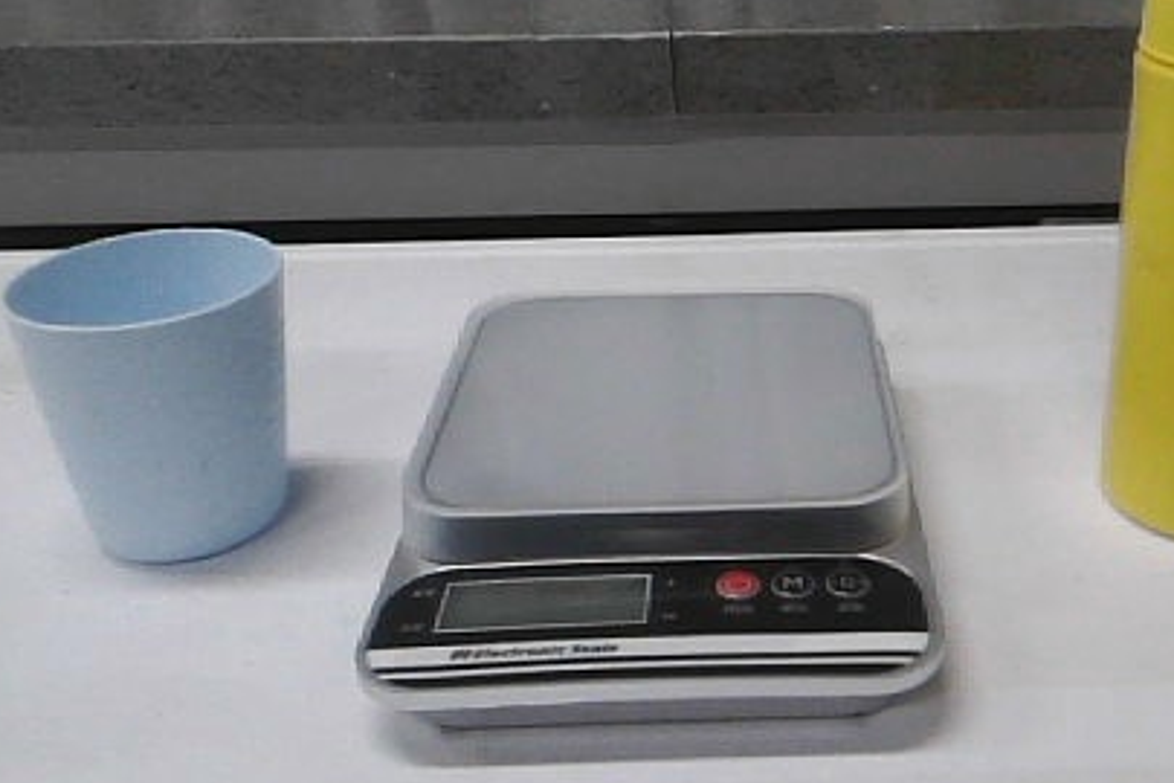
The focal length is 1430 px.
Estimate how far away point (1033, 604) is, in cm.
40.2
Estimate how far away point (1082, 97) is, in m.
0.639
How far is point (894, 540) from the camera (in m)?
0.393
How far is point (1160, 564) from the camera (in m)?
0.419
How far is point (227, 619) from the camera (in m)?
0.402
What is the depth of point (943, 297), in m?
0.604
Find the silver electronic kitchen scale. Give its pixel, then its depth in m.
(566, 561), 0.385 m
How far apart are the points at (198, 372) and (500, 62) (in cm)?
26.9
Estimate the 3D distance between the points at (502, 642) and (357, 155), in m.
0.369
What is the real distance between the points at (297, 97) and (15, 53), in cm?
12.2
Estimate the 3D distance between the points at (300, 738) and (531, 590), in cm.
6.7
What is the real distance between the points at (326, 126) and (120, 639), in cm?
31.0
